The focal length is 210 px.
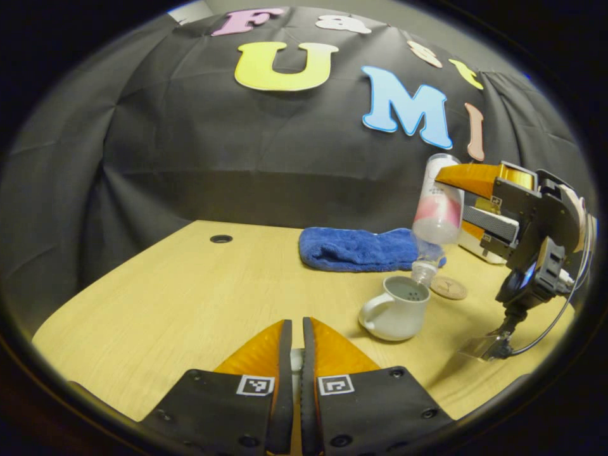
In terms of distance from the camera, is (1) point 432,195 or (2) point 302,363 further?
(1) point 432,195

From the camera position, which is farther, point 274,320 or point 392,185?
point 392,185

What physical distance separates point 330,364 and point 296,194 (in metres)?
0.559

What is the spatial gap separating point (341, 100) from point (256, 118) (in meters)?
0.274

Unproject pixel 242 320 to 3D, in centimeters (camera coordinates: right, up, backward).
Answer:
(-7.7, -13.2, -22.3)

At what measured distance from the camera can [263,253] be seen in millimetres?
441

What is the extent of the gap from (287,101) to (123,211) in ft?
2.284

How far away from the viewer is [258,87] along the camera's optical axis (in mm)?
465

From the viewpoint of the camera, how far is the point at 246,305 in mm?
255

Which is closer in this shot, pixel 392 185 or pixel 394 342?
pixel 394 342

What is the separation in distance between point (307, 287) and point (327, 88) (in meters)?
0.643

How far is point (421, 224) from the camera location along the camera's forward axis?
207 mm

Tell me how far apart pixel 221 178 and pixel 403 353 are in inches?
24.85

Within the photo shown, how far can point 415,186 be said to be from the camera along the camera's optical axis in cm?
61.7

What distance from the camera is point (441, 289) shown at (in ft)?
1.056

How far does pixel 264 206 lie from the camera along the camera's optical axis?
23.92 inches

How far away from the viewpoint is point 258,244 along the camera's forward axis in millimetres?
485

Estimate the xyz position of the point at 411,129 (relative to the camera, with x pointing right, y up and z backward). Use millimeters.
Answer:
(376, 389, -552)

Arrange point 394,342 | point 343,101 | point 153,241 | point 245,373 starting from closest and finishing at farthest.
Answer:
point 245,373, point 394,342, point 343,101, point 153,241

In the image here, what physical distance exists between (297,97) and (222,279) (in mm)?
597

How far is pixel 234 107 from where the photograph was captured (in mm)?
483

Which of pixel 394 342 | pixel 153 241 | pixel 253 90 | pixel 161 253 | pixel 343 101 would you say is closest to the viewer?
pixel 394 342

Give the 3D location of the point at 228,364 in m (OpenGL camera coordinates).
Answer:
(-0.035, -0.074, -0.071)
